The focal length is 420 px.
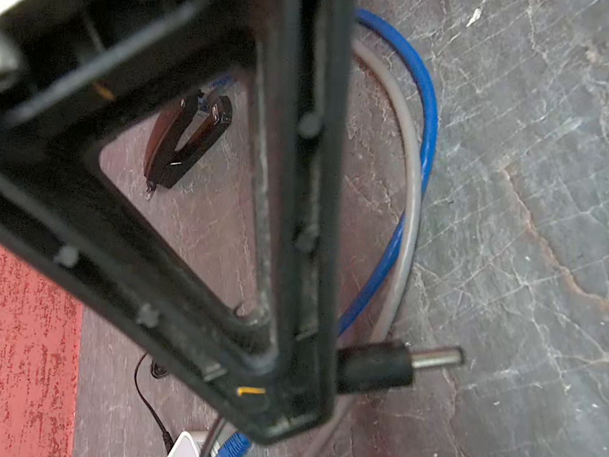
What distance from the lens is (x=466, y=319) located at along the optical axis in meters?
0.208

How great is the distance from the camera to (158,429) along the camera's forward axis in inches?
13.72

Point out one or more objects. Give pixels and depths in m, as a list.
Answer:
- plug [400, 361]: 0.081 m

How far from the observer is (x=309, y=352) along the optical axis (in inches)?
2.81

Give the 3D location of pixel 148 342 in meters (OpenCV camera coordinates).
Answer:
(-0.024, 0.017, 0.062)

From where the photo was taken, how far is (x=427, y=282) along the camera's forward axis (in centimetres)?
22.4

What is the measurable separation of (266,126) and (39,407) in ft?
1.936

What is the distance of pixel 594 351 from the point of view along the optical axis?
17.9 centimetres

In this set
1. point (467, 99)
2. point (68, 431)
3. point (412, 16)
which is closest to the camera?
point (467, 99)

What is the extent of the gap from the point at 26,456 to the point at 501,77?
0.592m

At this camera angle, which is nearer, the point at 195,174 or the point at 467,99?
the point at 467,99

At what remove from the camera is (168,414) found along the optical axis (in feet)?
1.128

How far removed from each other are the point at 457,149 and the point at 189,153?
235 mm

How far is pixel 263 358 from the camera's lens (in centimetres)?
7.1

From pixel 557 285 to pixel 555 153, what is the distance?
4.9 cm

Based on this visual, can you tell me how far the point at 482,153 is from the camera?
223 millimetres

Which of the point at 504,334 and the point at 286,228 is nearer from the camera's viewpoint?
the point at 286,228

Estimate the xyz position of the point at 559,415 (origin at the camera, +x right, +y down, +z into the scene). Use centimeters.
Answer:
(8.9, 6.5, 17.9)
